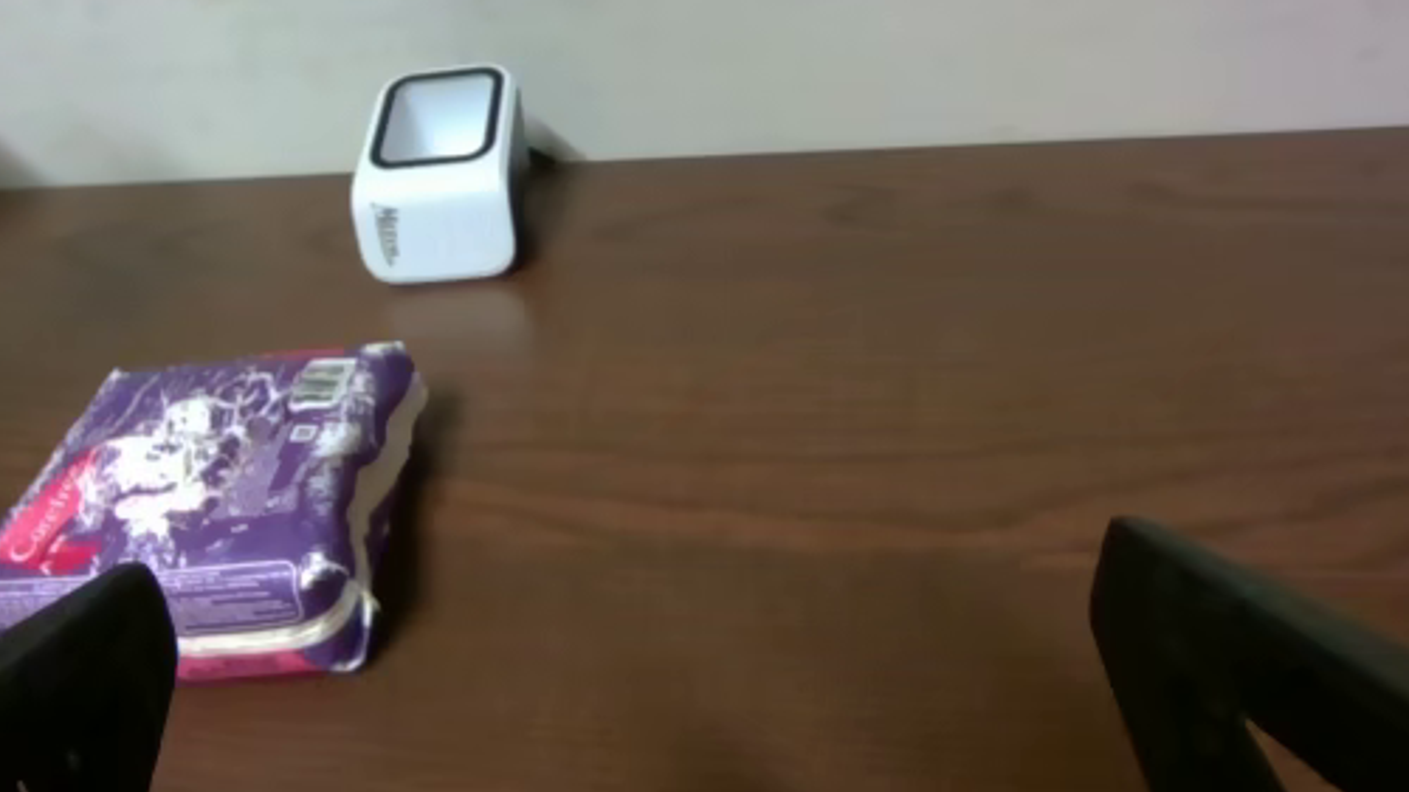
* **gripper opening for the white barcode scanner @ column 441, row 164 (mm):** 89
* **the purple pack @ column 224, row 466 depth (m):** 0.303
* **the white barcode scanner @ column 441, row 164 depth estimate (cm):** 49.5
